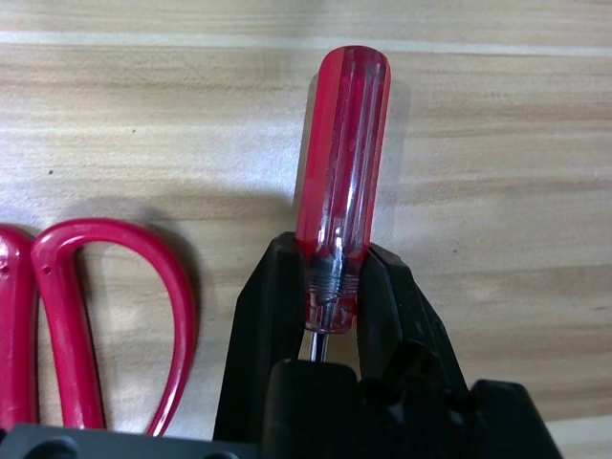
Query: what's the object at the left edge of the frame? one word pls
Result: Scissors
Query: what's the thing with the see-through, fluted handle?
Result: a red-handled screwdriver
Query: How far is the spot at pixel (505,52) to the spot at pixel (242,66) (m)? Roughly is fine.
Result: 0.08 meters
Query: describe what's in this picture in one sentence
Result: A black gripper is around a screwdriver with a clear red handle on a light wood-grain surface, with the red looped handles of a pair of scissors to the left.
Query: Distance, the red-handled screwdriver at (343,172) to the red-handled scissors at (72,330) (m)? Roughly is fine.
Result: 0.09 meters
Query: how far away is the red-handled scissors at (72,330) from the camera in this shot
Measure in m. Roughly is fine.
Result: 0.11 meters
